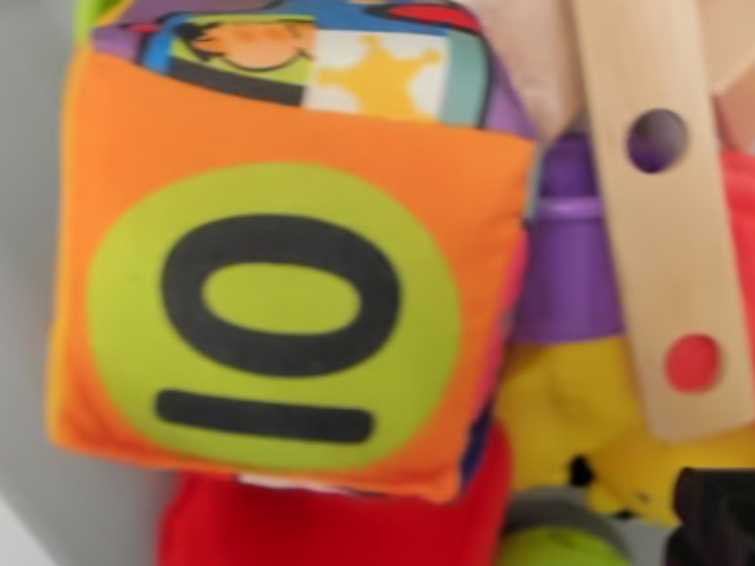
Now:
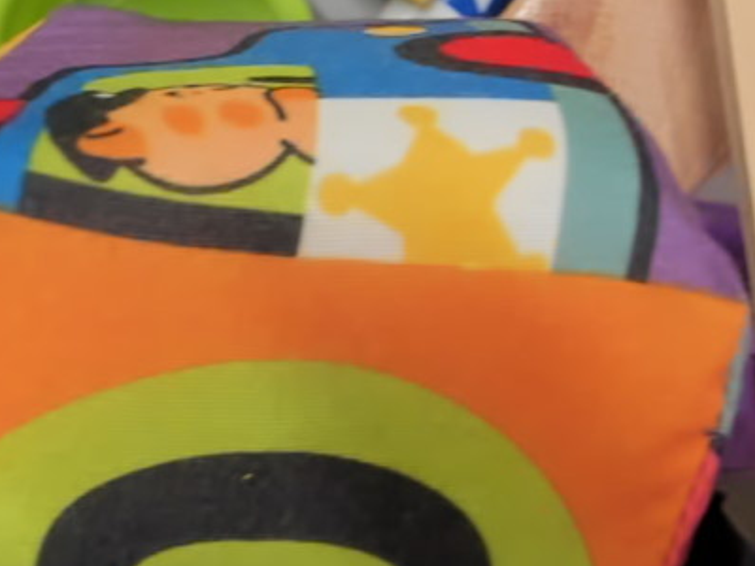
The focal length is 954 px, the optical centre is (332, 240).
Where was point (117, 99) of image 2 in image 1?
[209, 25]
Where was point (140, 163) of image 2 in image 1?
[224, 54]
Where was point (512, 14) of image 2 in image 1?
out of view
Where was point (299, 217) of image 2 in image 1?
[303, 87]
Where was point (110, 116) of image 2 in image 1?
[207, 32]
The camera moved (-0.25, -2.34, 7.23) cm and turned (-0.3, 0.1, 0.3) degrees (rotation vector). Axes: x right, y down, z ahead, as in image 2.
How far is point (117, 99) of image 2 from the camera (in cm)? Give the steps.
Match in image 1: (209, 25)
Lens distortion: small
Without the rotation = (209, 25) rotated by (0.3, -0.1, -0.3) degrees = (206, 20)
Shift in x = 206 − 117 = 89 px
Pixels from centre = 206 − 332 = -126 px
Depth = (focal length × move right − pixels from centre × move ahead) / shift = (954 × (-0.25) − (-126) × 7.23) / 89 = (-238.5 − (-910.98)) / 89 = 672.48 / 89 = 7.6 cm
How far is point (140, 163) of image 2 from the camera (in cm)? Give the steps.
Match in image 1: (224, 54)
Lens distortion: small
Without the rotation = (224, 54) rotated by (0.3, -0.1, -0.3) degrees = (221, 49)
Shift in y = 49 − 163 = -114 px
Pixels from centre = 49 − 240 = -191 px
Depth = (focal length × move down − pixels from centre × move ahead) / shift = (954 × (-2.34) − (-191) × 7.23) / (-114) = (-2232.36 − (-1380.93)) / (-114) = -851.43 / (-114) = 7.5 cm
